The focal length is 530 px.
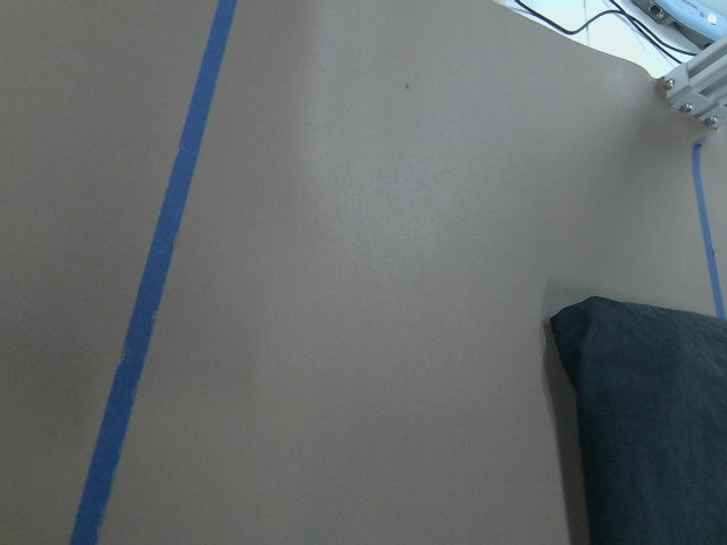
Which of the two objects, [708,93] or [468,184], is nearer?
[468,184]

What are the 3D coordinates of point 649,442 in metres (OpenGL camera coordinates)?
(0.164, -0.096, -0.304)

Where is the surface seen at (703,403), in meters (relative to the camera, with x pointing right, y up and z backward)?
(0.212, -0.080, -0.329)

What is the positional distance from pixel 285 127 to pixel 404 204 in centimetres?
8.1

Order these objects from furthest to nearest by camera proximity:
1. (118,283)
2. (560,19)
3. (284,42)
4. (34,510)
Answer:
(560,19) → (284,42) → (118,283) → (34,510)

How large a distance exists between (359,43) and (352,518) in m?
0.279

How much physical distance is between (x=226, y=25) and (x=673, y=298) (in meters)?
0.353

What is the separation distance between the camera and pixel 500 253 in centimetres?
33.1

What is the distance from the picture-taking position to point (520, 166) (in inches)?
14.34

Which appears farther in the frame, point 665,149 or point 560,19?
point 560,19

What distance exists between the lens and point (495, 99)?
14.82 inches

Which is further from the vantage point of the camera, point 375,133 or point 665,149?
point 665,149

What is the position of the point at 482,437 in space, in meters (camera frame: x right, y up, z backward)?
(0.063, -0.087, -0.284)

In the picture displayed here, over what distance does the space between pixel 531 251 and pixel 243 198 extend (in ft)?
0.609

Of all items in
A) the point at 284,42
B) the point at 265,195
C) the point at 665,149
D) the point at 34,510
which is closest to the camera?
the point at 34,510

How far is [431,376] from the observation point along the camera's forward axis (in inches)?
11.16

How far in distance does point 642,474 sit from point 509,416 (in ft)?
0.272

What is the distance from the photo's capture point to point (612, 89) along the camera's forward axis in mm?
439

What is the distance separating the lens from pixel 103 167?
24.9 cm

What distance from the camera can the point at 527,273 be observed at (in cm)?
33.5

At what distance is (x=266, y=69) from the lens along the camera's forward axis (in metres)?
0.305

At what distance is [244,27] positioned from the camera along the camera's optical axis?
1.010 ft

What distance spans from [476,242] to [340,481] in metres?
0.163
